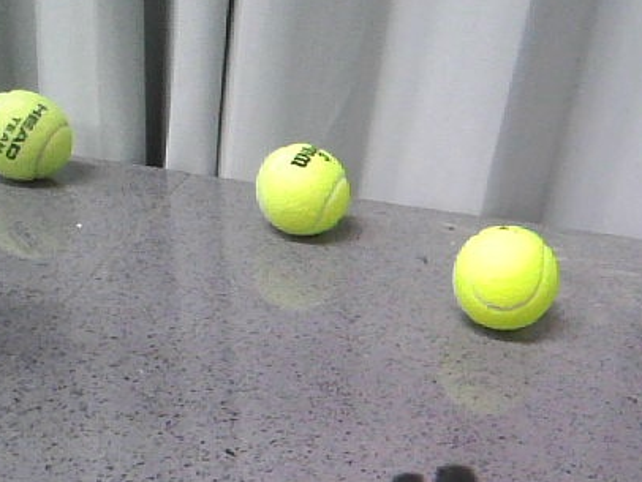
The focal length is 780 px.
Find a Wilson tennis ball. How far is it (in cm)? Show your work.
Pixel: (22, 138)
Edge pixels: (22, 90), (22, 180)
Span in the image = 180 - 90 = 90 px
Physical span ≈ 6.5 cm
Depth = focal length × physical span / span in the image = 780 × 6.5 / 90 = 56.3 cm
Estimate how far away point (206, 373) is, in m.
0.411
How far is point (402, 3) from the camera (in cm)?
62.1
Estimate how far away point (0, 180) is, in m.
0.595
